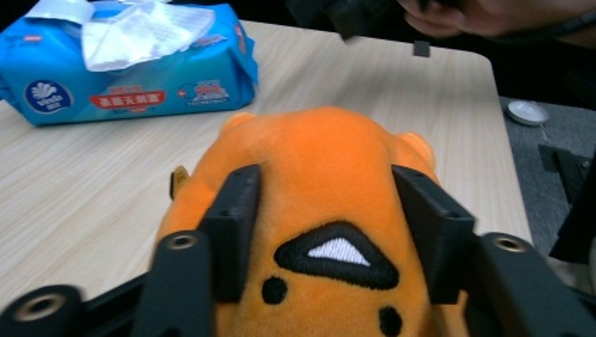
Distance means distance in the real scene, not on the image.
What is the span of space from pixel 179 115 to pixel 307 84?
0.135m

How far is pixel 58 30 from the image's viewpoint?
0.246 m

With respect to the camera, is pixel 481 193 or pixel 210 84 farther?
pixel 210 84

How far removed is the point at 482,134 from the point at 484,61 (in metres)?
0.167

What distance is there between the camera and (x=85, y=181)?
0.734ft

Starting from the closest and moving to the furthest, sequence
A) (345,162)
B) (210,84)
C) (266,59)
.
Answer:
(345,162) < (210,84) < (266,59)

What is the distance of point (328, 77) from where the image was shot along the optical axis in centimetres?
34.2

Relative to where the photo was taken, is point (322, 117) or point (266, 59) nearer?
point (322, 117)

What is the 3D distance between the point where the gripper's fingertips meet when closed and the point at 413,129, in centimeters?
19.1

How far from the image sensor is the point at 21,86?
0.791 ft

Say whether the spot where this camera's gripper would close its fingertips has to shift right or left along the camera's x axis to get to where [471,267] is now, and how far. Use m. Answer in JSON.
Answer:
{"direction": "right", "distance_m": 0.030}

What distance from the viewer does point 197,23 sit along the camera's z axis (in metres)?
0.253

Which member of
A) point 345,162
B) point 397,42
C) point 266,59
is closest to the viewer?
point 345,162

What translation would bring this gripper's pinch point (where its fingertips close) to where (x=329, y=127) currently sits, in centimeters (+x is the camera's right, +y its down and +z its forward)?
(0.1, -2.1, -1.6)

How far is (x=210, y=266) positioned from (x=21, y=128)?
317 millimetres

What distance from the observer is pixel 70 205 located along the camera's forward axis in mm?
208

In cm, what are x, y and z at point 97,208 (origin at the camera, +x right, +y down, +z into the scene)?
(-13.6, 2.7, 20.6)

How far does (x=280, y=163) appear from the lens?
92 mm

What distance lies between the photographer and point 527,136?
4.577 ft

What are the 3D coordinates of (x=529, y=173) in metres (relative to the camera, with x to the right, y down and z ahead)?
(0.934, 0.019, 1.223)

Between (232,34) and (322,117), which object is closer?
(322,117)

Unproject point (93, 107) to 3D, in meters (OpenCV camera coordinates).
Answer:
(-0.175, -0.053, 0.259)

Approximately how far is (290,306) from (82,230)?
182mm

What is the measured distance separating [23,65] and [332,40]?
0.333 metres

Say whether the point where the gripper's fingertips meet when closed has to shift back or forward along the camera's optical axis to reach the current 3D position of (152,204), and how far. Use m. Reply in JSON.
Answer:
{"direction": "forward", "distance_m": 0.096}

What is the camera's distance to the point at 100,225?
0.644 feet
